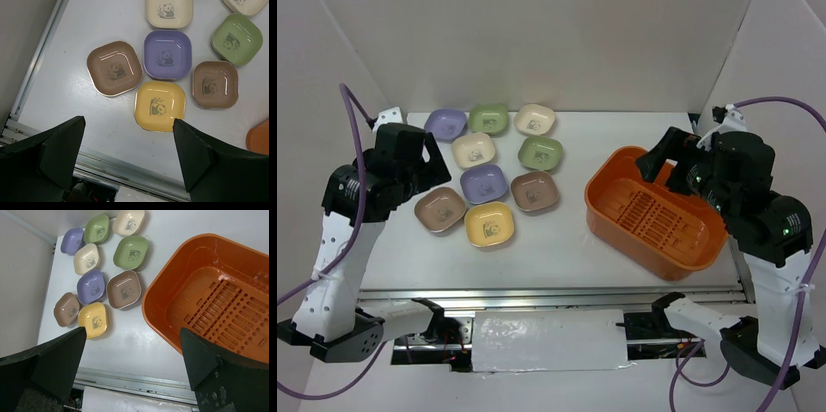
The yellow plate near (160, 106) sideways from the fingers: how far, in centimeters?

right: 8.2 cm

